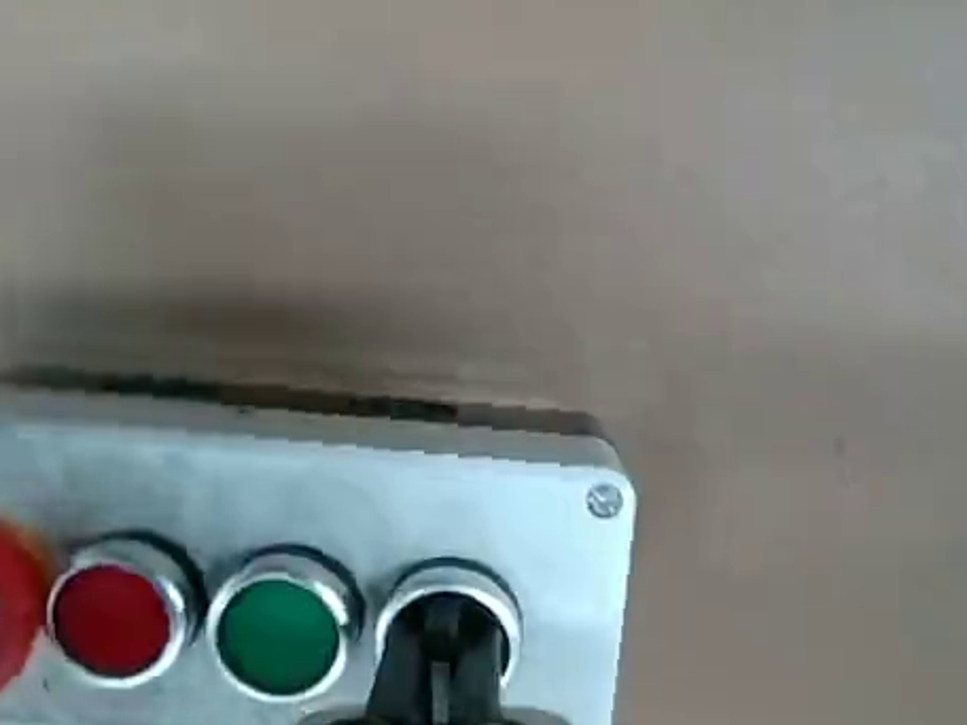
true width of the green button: 0.02 meters
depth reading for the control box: 0.16 meters
